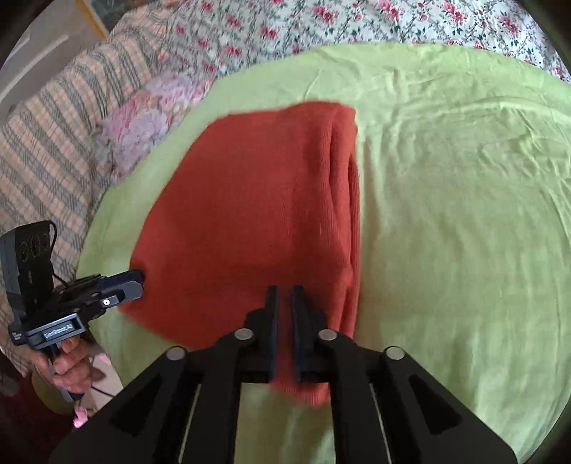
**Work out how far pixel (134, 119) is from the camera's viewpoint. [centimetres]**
49.2 cm.

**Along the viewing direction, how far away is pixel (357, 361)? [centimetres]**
6.0 cm.

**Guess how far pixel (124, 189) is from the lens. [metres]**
0.462 m.

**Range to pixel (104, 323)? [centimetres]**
22.1 cm.

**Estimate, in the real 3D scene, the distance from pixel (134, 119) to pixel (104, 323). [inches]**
23.3 in.

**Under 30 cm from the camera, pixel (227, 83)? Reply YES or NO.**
NO.

